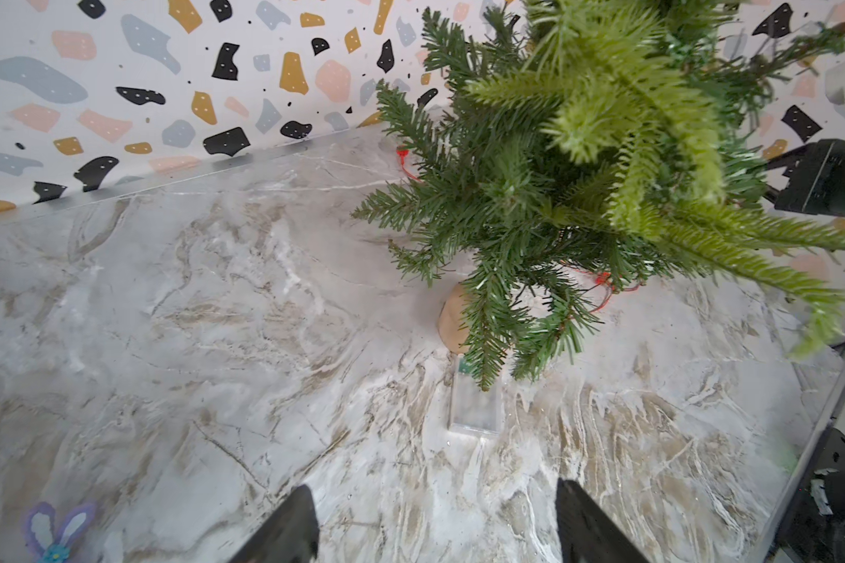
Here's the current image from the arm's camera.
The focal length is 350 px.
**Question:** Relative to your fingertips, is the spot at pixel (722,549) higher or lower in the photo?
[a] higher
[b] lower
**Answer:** b

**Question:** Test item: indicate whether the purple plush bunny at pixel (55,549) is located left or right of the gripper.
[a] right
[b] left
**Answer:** b

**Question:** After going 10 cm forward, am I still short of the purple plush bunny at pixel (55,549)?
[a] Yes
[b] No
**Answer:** b

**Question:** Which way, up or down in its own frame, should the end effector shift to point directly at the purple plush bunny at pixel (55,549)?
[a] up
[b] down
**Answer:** b

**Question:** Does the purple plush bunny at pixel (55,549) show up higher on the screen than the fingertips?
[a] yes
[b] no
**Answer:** b

